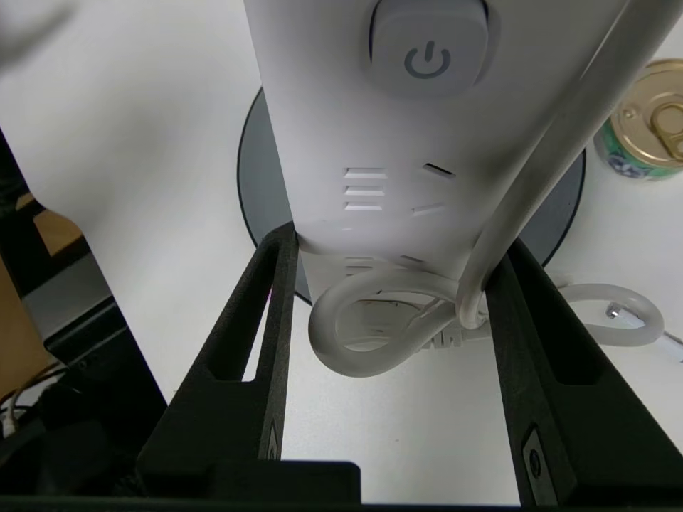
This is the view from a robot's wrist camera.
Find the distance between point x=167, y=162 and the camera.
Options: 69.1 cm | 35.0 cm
35.0 cm
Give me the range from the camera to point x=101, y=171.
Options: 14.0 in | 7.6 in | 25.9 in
14.0 in
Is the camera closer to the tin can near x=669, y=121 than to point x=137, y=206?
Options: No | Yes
Yes
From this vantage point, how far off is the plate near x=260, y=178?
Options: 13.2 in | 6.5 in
13.2 in
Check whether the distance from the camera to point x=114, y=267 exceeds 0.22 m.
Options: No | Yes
Yes
